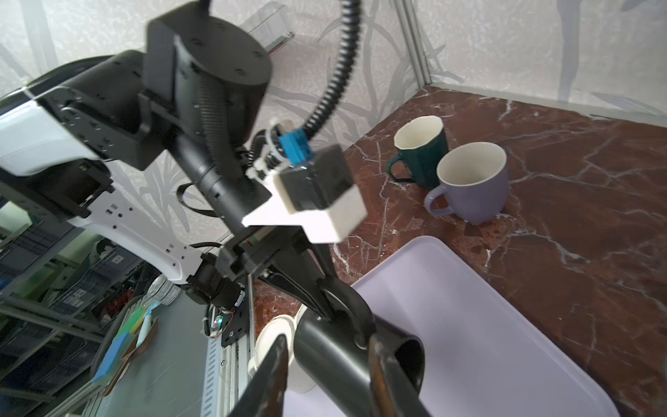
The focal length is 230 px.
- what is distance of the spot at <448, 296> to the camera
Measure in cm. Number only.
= 33.1
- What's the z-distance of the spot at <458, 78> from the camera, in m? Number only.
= 0.649
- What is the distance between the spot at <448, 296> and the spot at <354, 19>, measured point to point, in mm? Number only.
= 338
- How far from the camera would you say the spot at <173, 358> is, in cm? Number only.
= 56.9
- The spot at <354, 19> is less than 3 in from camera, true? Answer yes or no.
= no
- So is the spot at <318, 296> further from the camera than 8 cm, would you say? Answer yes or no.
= yes
